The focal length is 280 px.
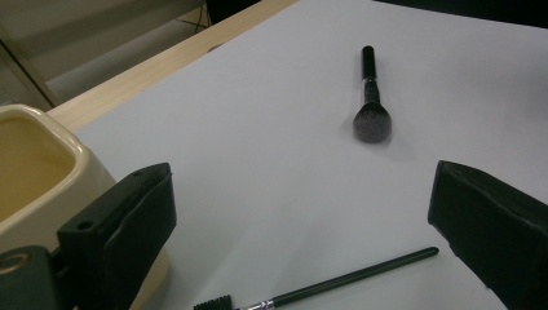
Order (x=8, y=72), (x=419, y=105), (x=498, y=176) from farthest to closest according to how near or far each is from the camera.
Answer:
(x=8, y=72), (x=419, y=105), (x=498, y=176)

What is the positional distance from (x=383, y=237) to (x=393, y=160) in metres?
0.076

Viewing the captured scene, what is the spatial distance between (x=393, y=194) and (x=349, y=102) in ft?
0.393

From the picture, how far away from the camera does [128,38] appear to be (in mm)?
1388

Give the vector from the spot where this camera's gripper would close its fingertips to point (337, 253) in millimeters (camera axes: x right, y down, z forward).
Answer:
(34, 60, 77)

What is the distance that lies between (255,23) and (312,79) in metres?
0.230

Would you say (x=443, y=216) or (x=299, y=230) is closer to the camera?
(x=443, y=216)

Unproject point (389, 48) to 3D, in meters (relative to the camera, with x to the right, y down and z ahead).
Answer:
(0.156, -0.145, 0.377)

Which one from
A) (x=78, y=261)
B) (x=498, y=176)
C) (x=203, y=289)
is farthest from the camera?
(x=498, y=176)

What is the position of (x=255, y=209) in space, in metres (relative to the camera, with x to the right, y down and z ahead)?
(-0.015, 0.042, 0.217)

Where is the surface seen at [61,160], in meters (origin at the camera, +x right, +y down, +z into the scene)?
(-0.124, 0.003, 0.161)

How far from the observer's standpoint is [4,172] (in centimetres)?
14.7

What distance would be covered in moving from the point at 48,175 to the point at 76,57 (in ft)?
4.490

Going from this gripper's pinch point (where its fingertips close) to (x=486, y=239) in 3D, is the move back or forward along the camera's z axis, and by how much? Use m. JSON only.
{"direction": "back", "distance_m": 0.051}

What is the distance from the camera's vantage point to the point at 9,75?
105.0cm

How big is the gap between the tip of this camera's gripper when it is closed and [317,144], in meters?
0.152

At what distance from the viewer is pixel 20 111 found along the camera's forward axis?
136 millimetres

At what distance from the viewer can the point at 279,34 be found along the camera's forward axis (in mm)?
421

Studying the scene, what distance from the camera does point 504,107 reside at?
283 millimetres

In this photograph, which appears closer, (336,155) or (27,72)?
(336,155)

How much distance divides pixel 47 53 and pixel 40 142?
1.323m

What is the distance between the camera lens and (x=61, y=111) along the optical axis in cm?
35.0

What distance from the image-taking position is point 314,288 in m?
0.174

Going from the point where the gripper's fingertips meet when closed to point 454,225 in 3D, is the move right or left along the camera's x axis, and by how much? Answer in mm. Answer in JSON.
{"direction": "right", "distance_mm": 37}

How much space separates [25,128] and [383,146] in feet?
0.832

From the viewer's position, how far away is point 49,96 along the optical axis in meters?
1.183

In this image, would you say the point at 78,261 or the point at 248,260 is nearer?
the point at 78,261
